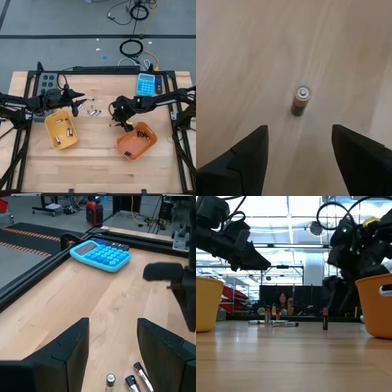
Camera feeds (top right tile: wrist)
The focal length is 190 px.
left/right + up/down from the gripper axis to the upright battery near (300, 100)

right: 1 mm, up: 17 mm

How far ahead of the fingertips, along the approach axis, is the upright battery near (300, 100)?

7 mm

